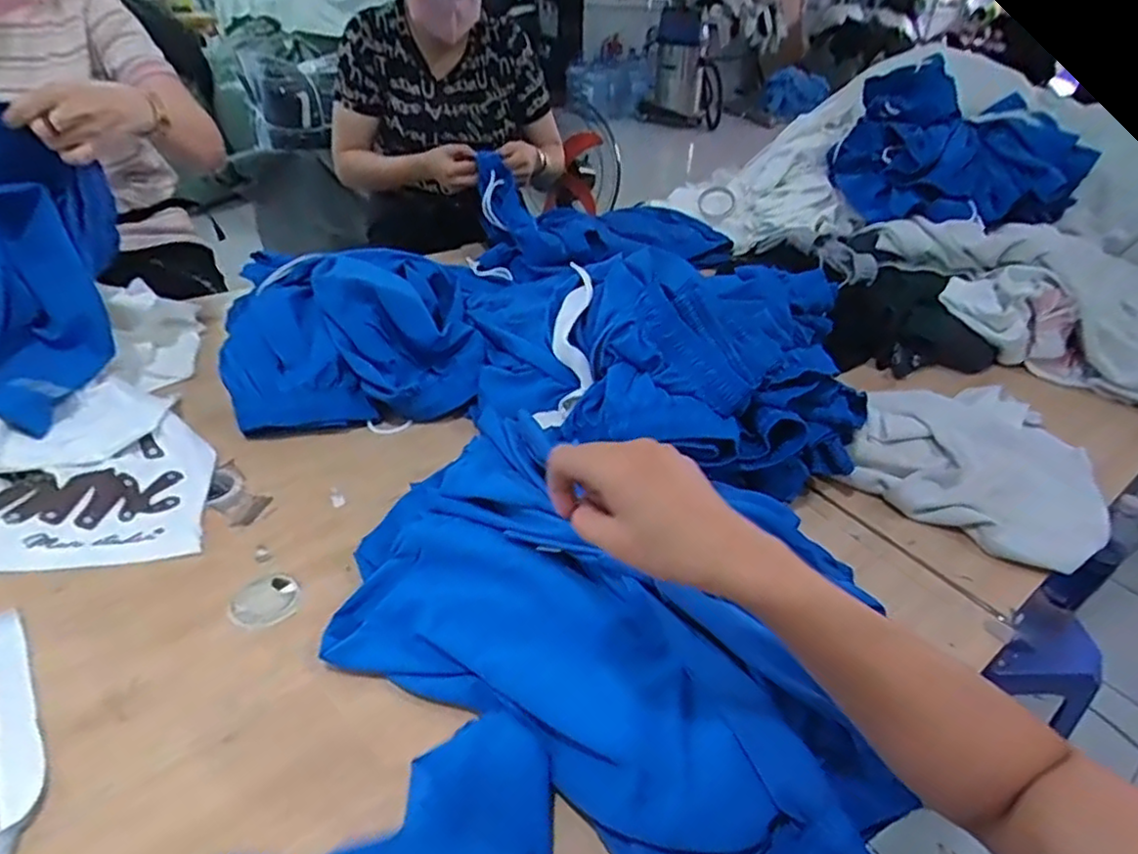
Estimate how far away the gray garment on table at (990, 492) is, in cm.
89.8
